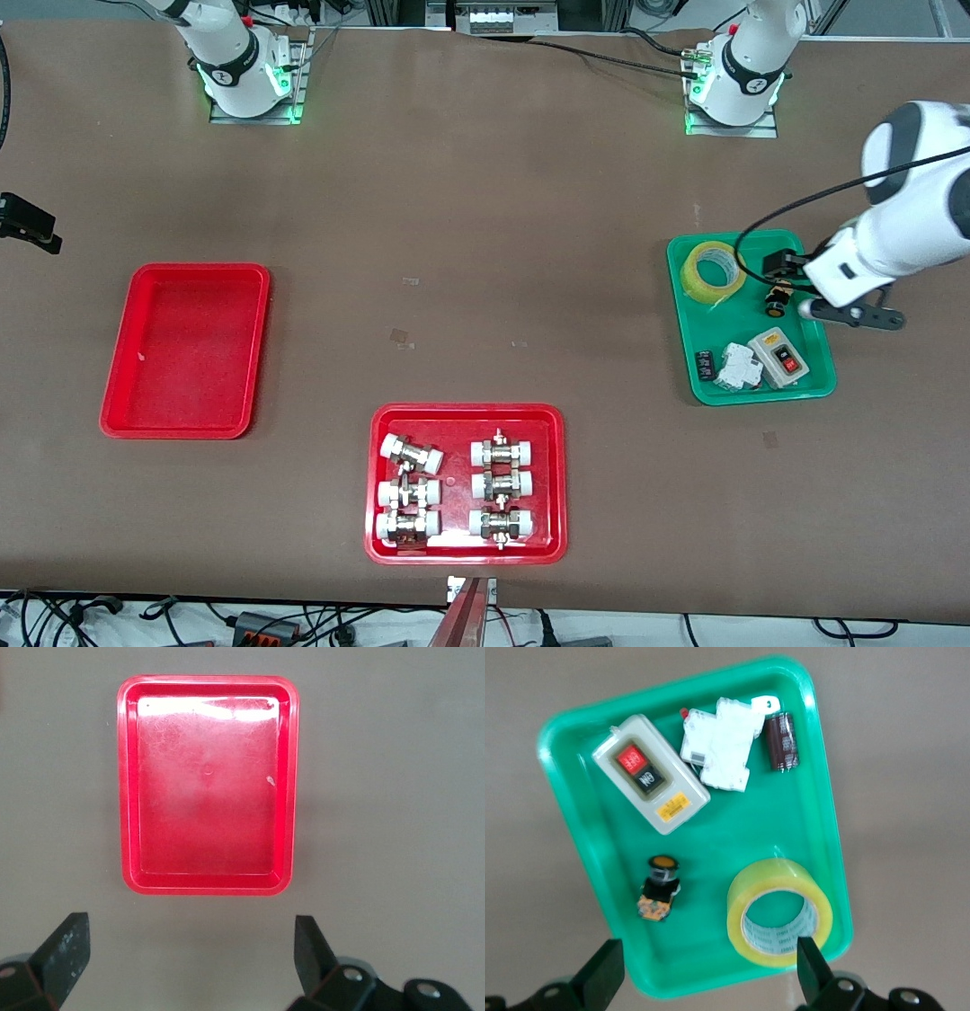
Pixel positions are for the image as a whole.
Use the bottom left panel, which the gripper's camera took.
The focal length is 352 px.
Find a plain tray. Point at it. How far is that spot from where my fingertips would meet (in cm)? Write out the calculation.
Where the fingertips would meet: at (195, 923), depth ≈ 16.4 cm
Plain tray: at (208, 785), depth ≈ 55.2 cm
Ahead = object depth − fingertip depth = 55.2 − 16.4 = 38.8 cm
Right of the fingertips ≈ -0.5 cm
Down from the fingertips ≈ -7.4 cm
Straight-line distance = √(ahead² + right² + down²) = √(38.8² + (-0.5)² + (-7.4)²) = 39.5 cm
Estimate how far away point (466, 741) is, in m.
0.541
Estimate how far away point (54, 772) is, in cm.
55.4
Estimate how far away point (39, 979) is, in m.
0.111
